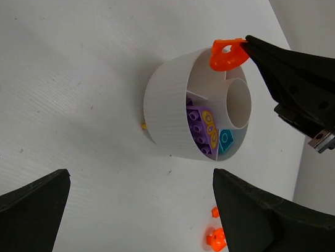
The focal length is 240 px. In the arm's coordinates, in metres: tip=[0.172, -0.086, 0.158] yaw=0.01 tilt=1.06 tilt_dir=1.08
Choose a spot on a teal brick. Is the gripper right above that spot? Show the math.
Teal brick: at (226, 141)
Going straight down, the gripper lands at: (53, 160)
Error right in the picture ≈ 0.214 m
Error up in the picture ≈ 0.020 m
Picture right, in the arm's axes = (cos(yaw), sin(yaw)) = (cos(0.01), sin(0.01)) = (1.000, 0.010)
Picture up, in the arm's axes = (-sin(yaw), cos(yaw)) = (-0.010, 1.000)
Move = error right × picture right + error up × picture up = 0.214 × (1.000, 0.010) + 0.020 × (-0.010, 1.000) = (0.214, 0.022) m
Goal = tip + move = (0.172, -0.086) + (0.214, 0.022) = (0.386, -0.064) m
Distance to move = √(0.214² + 0.022²) = 0.215 m
Lined up (within 0.02 m)? 0.215 ≥ 0.02, so no
